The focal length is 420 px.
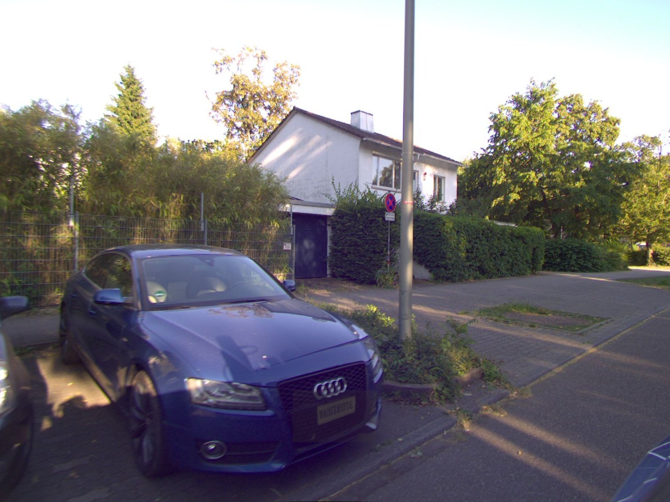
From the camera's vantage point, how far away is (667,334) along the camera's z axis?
727 cm

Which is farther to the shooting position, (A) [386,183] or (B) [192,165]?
(A) [386,183]

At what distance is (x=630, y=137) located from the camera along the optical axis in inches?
1362

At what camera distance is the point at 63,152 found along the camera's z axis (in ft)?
24.2

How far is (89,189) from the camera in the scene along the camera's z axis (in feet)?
25.2

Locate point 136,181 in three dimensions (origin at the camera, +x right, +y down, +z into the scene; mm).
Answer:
(-3977, -1342, 8252)

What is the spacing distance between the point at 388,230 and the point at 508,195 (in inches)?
708

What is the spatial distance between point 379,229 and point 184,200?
6209 mm

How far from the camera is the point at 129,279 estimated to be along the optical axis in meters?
3.63

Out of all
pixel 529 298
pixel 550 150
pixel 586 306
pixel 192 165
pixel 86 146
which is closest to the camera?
pixel 86 146

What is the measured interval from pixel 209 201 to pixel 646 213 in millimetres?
37252

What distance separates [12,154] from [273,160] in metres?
17.0

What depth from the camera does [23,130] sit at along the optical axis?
21.5 ft

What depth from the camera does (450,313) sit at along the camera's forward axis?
28.1 feet

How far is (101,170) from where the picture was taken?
8451 millimetres

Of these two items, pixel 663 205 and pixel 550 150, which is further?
pixel 663 205

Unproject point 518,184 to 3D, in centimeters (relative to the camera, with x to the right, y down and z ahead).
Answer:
(1214, -426, 2773)

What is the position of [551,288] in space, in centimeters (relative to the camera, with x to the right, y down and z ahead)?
(709, 119, 1376)

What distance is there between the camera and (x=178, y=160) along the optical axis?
8982mm

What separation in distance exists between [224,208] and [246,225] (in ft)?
2.29

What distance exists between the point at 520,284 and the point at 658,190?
95.6 feet

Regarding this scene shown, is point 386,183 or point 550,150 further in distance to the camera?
point 550,150

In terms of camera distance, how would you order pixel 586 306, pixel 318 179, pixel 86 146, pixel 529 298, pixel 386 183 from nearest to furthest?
1. pixel 86 146
2. pixel 586 306
3. pixel 529 298
4. pixel 318 179
5. pixel 386 183
